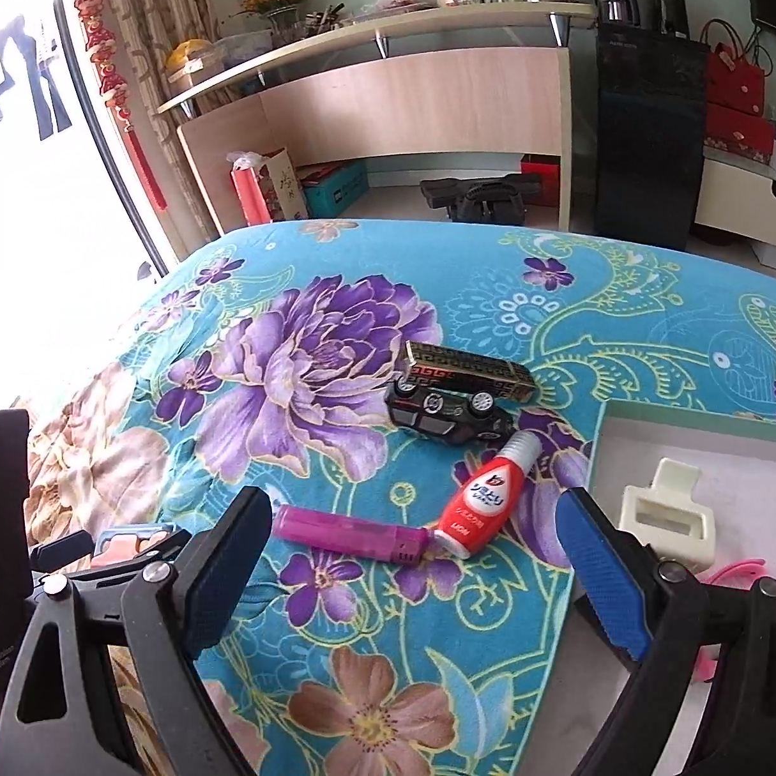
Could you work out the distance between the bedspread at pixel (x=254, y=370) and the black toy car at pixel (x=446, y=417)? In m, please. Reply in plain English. About 0.166 m, straight-line.
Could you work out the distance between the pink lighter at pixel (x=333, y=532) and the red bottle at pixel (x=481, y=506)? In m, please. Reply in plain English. About 0.075 m, straight-line.
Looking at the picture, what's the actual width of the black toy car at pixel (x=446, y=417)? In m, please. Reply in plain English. About 0.025 m, judging by the image.
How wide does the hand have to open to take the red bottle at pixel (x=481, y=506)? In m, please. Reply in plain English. 0.026 m or so.
